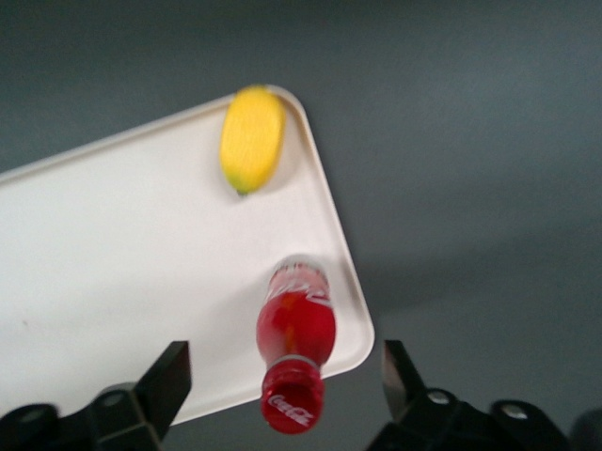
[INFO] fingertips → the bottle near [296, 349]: 0.053m.
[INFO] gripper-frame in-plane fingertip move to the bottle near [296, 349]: 0.005m right, then 0.023m down.
